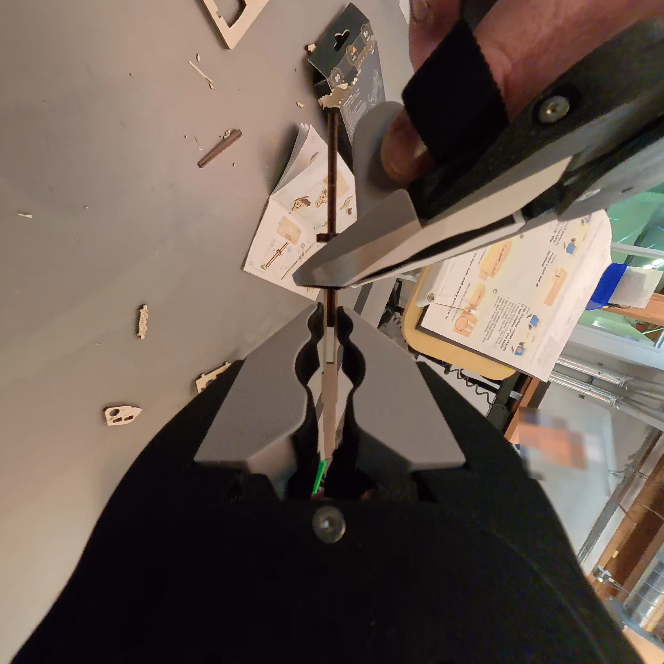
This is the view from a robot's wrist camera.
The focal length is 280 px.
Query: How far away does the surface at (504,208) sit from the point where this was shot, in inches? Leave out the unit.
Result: 3.7
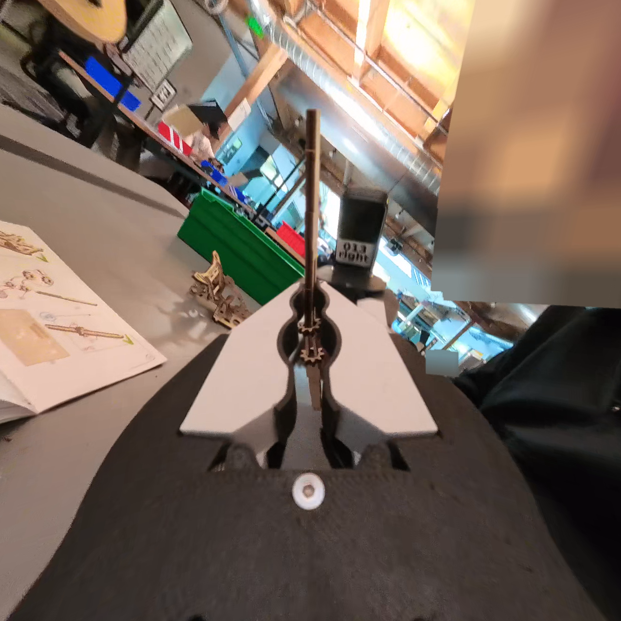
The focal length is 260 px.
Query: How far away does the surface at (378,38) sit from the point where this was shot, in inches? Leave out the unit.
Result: 130.1
